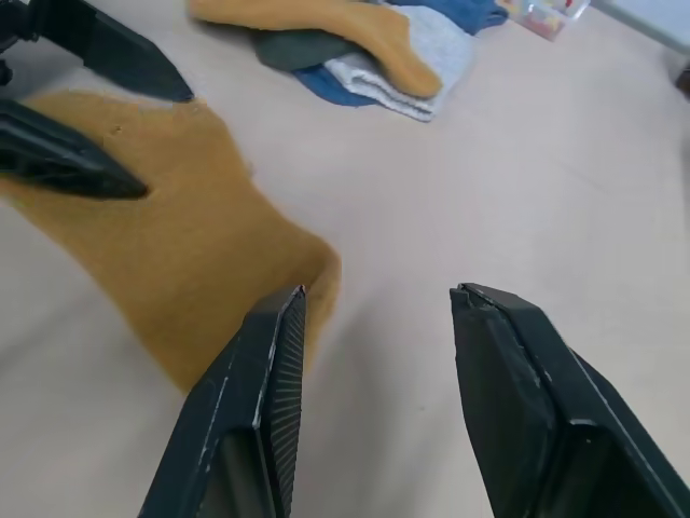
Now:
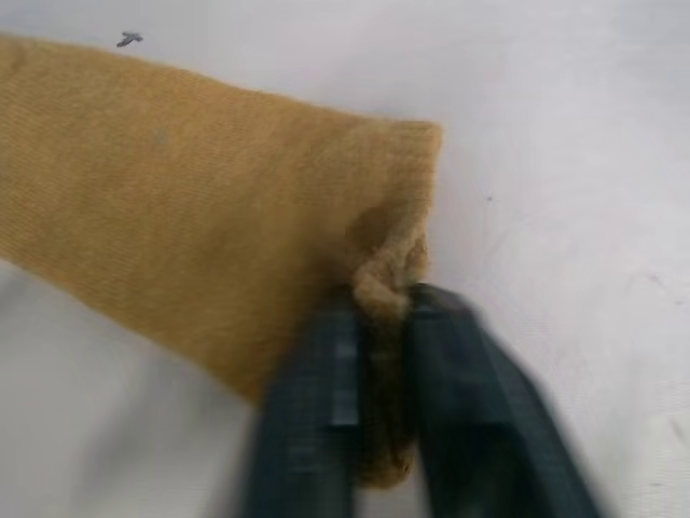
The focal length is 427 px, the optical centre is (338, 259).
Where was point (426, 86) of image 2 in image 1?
[390, 301]
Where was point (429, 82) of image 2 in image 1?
[393, 298]
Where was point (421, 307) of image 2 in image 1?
on the gripper
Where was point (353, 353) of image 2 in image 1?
on the gripper
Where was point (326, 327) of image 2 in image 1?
on the gripper
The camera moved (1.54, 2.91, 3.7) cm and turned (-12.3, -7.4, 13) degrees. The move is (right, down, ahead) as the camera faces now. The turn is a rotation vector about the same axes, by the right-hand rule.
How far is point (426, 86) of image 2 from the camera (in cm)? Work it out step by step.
Match in image 1: (390, 301)
Lens distortion: small
Without the rotation = (390, 301) rotated by (12.3, 7.4, -13) degrees = (445, 190)
Disparity in y = 190 − 86 = 104 px
Pixels from centre = 190 − 259 = -69 px
Depth = (focal length × move down − pixels from centre × move ahead) / disparity = (427 × 2.91 − (-69) × 3.7) / 104 = (1242.57 − (-255.3)) / 104 = 1497.87 / 104 = 14.4 cm
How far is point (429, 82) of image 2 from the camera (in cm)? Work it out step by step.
Match in image 1: (393, 298)
Lens distortion: small
Without the rotation = (393, 298) rotated by (12.3, 7.4, -13) degrees = (448, 186)
Disparity in y = 186 − 82 = 104 px
Pixels from centre = 186 − 259 = -73 px
Depth = (focal length × move down − pixels from centre × move ahead) / disparity = (427 × 2.91 − (-73) × 3.7) / 104 = (1242.57 − (-270.1)) / 104 = 1512.67 / 104 = 14.5 cm
